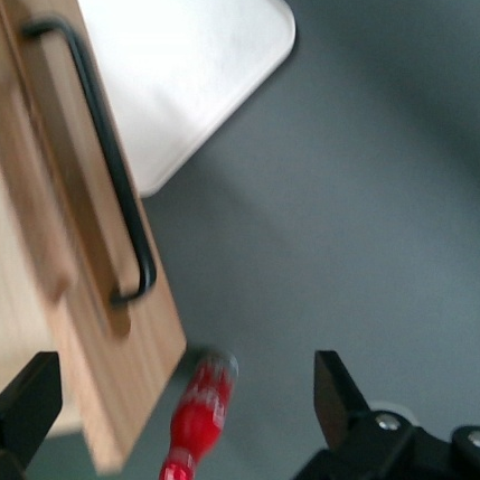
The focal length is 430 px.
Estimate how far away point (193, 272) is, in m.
0.531
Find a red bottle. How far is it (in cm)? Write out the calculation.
Position in the image: (198, 419)
Opposite edges: (175, 412), (222, 425)
Apparent size = √((222 − 175)² + (425 − 412)²) = 49 px
Actual size ≈ 5.0 cm
Distance from the camera = focal length × actual size ÷ apparent size = 430 × 5.0 ÷ 49 = 43.9 cm
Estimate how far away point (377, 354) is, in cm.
50.2
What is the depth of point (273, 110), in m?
0.478
